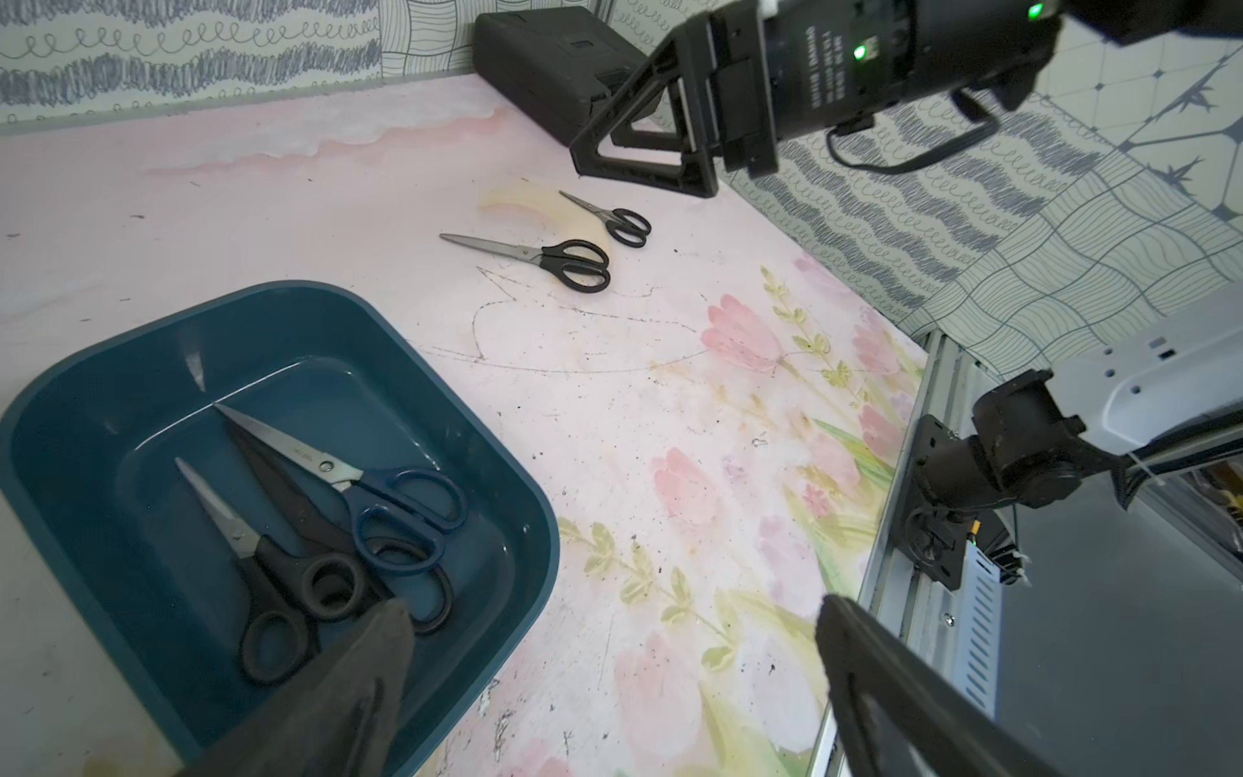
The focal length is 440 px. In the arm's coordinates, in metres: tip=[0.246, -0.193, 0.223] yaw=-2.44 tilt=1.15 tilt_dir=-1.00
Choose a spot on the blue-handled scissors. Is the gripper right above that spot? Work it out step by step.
Blue-handled scissors: at (369, 487)
Spot straight below the gripper: (508, 696)
Error right in the picture ≈ -0.104 m
Error up in the picture ≈ 0.101 m
Picture right, in the arm's axes = (cos(yaw), sin(yaw)) = (cos(-2.44), sin(-2.44)) = (-0.764, -0.645)
Picture up, in the arm's axes = (-sin(yaw), cos(yaw)) = (0.645, -0.764)
Move = error right * picture right + error up * picture up = -0.104 * (-0.764, -0.645) + 0.101 * (0.645, -0.764) = (0.145, -0.010) m
Goal = tip + move = (0.246, -0.193) + (0.145, -0.010) = (0.391, -0.203) m
Length of the move = sqrt(0.145^2 + (-0.010)^2) = 0.145 m
Lined up (within 0.02 m)? 0.145 >= 0.02, so no
